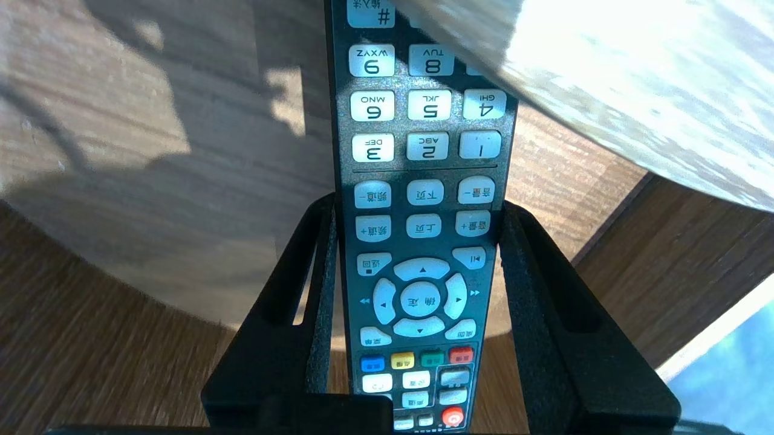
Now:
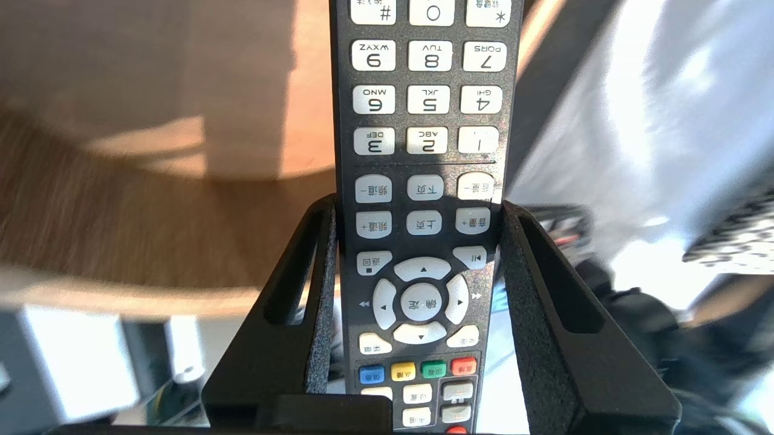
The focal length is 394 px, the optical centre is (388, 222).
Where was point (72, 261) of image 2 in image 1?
out of view
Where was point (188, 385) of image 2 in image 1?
out of view
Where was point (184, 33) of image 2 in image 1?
[281, 173]
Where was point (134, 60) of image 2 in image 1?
[208, 197]
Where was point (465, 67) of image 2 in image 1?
moved
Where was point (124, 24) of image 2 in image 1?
[207, 154]
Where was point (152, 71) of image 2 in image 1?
[227, 212]
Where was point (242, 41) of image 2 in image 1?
hidden
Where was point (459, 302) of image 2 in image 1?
moved
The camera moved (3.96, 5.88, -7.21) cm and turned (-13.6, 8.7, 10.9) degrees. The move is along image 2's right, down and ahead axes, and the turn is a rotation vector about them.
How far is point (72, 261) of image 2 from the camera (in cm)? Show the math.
In image 1: out of view, so can't triangulate
Depth ~ 17.3 cm
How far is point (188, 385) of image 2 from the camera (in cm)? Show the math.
In image 1: out of view, so can't triangulate
Depth ~ 36.6 cm
